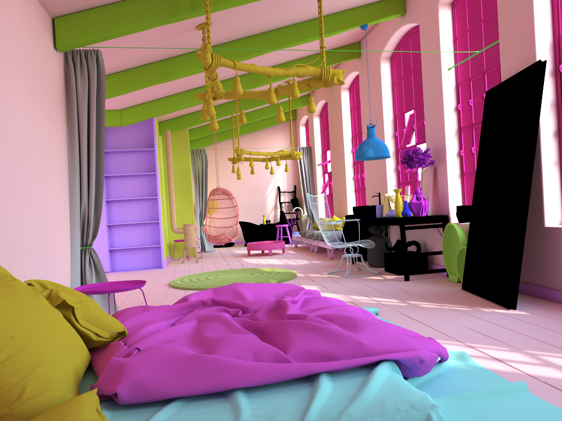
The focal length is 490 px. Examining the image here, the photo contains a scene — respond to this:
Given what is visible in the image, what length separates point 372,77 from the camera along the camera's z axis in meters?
8.78

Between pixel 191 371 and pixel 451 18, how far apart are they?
19.7 feet

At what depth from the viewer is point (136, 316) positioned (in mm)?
2949

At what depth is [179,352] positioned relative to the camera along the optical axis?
2185 mm

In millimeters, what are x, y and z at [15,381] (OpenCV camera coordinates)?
(-996, 619, 1823)

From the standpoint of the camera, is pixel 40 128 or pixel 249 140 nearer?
pixel 40 128

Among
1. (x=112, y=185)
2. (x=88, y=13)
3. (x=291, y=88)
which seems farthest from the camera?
(x=112, y=185)

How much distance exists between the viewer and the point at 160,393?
2023 millimetres

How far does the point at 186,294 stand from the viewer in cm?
623

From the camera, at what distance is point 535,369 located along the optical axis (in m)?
2.84

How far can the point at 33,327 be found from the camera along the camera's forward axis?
202 cm

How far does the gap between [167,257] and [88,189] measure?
577 cm

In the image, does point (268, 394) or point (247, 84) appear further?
point (247, 84)

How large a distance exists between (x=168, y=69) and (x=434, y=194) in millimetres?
4062

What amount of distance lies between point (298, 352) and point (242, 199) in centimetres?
1299

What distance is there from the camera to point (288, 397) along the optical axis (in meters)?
2.07

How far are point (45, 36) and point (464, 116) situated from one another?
4.89m

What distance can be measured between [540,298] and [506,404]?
276cm

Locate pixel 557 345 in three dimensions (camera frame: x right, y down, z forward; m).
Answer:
(1.85, 0.87, 3.25)

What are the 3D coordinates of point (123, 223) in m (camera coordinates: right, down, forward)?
(-3.02, 0.14, 9.32)

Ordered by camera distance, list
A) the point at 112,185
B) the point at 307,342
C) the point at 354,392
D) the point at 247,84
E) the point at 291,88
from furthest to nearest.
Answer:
the point at 112,185 → the point at 247,84 → the point at 291,88 → the point at 307,342 → the point at 354,392

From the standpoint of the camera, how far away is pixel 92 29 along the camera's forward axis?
460cm

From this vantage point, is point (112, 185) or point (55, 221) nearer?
point (55, 221)
